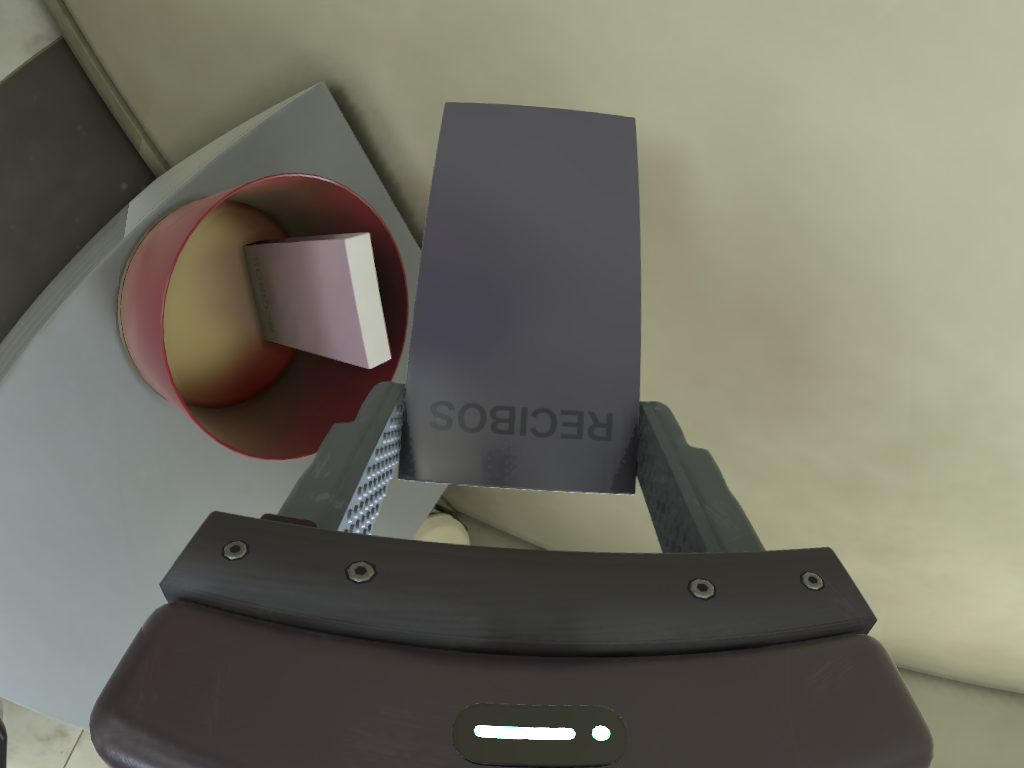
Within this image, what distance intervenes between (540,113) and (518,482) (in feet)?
0.439

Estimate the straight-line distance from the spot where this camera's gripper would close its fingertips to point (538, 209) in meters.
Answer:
0.071

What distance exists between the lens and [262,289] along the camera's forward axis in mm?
327

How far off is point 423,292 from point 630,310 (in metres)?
0.067

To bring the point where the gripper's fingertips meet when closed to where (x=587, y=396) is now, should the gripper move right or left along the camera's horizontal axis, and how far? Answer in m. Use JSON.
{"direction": "right", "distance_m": 0.021}

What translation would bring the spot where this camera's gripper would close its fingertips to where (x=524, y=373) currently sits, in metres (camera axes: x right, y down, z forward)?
(0.001, -0.015, -0.007)

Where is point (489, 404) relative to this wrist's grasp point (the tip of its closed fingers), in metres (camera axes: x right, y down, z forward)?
(-0.010, -0.005, -0.008)

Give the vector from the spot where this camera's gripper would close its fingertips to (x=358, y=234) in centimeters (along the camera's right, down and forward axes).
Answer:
(-8.5, -9.1, 9.1)

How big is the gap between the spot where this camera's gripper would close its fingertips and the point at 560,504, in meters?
0.786

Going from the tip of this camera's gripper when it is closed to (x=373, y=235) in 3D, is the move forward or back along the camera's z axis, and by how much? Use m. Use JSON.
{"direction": "forward", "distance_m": 0.133}

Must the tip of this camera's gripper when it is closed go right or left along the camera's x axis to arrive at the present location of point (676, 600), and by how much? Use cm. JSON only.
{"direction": "right", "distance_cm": 2.1}

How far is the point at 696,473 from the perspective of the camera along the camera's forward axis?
120 millimetres

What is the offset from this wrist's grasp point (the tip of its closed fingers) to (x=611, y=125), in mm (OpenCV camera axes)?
(35, -109, 9)

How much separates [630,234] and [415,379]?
8.7 cm

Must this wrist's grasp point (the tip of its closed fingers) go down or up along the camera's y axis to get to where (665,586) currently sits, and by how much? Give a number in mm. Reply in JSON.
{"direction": "down", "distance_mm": 19}

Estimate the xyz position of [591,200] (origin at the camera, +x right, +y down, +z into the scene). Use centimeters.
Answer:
(2.8, -6.4, 16.7)

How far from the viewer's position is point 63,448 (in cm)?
24.1

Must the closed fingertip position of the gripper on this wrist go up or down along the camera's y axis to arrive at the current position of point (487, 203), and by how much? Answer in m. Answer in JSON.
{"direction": "up", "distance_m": 0.073}

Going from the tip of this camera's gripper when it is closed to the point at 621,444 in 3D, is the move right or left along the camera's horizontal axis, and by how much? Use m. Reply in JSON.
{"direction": "right", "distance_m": 0.031}

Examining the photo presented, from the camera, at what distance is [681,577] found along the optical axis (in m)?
0.071
